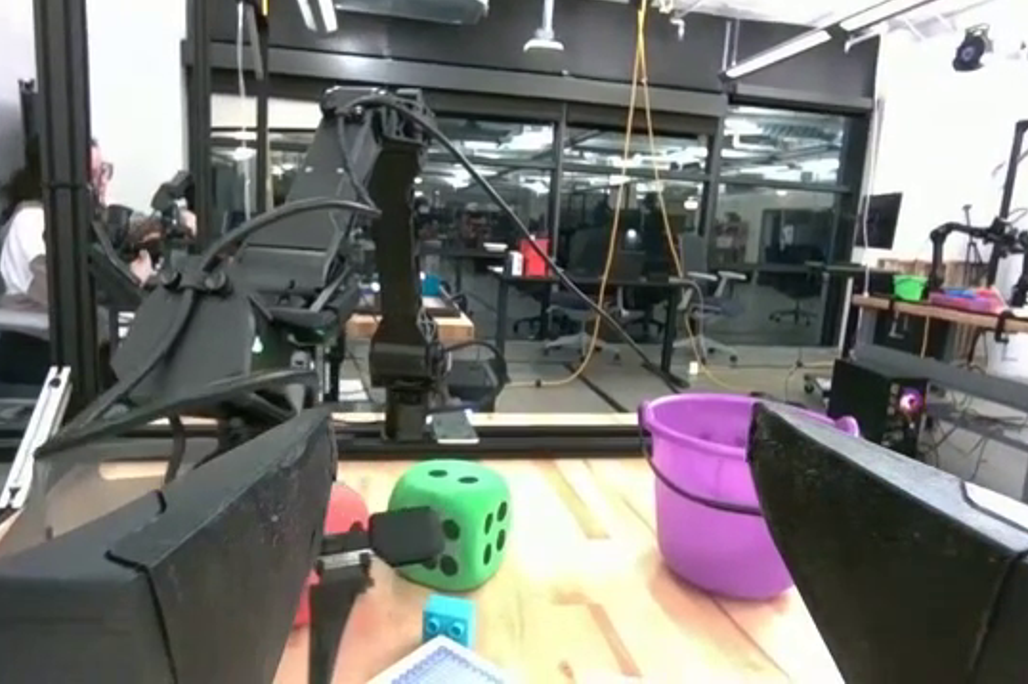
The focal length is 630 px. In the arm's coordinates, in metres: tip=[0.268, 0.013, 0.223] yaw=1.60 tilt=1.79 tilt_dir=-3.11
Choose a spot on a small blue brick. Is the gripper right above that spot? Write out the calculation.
Small blue brick: at (449, 610)
Going straight down, the gripper lands: below the image
Offset right in the image ≈ -0.037 m
Offset up in the image ≈ 0.264 m
Image right, in the arm's axes = (cos(yaw), sin(yaw)) = (cos(1.60), sin(1.60)) = (-0.029, 1.000)
Image up, in the arm's axes = (-sin(yaw), cos(yaw)) = (-1.000, -0.029)
Move = offset right × image right + offset up × image up = -0.037 × (-0.029, 1.000) + 0.264 × (-1.000, -0.029) = (-0.263, -0.045) m
Target = tip + move = (0.268, 0.013) + (-0.263, -0.045) = (0.005, -0.032) m
Length of the move = √((-0.263)² + (-0.045)²) = 0.267 m
Lined up (within 0.02 m)? 0.267 ≥ 0.02, so no
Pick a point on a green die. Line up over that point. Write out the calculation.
Green die: at (457, 486)
Going straight down, the gripper lands: below the image
Offset right in the image ≈ -0.038 m
Offset up in the image ≈ 0.354 m
Image right, in the arm's axes = (cos(yaw), sin(yaw)) = (cos(1.60), sin(1.60)) = (-0.029, 1.000)
Image up, in the arm's axes = (-sin(yaw), cos(yaw)) = (-1.000, -0.029)
Move = offset right × image right + offset up × image up = -0.038 × (-0.029, 1.000) + 0.354 × (-1.000, -0.029) = (-0.353, -0.048) m
Target = tip + move = (0.268, 0.013) + (-0.353, -0.048) = (-0.085, -0.035) m
Length of the move = √((-0.353)² + (-0.048)²) = 0.356 m
Lined up before moving (within 0.02 m)? 0.356 ≥ 0.02, so no
